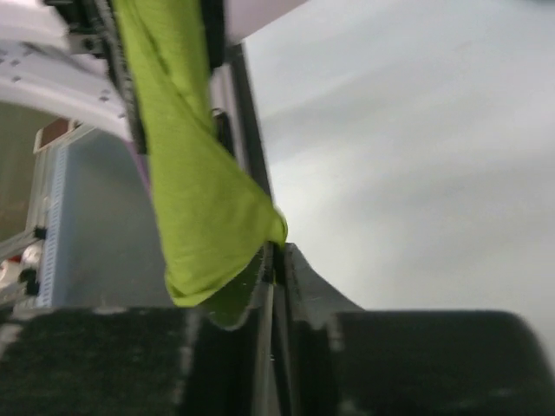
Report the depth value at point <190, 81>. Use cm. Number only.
11.0
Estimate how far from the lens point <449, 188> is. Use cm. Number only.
39.8
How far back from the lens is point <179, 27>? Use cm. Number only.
11.2
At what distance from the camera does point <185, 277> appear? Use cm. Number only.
15.2
